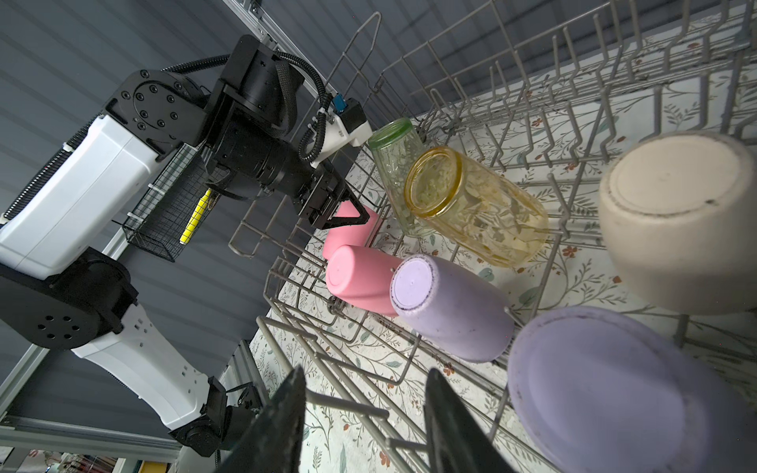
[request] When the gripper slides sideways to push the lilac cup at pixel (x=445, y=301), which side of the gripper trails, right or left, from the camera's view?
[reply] left
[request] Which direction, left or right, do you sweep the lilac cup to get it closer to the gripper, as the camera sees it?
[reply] left
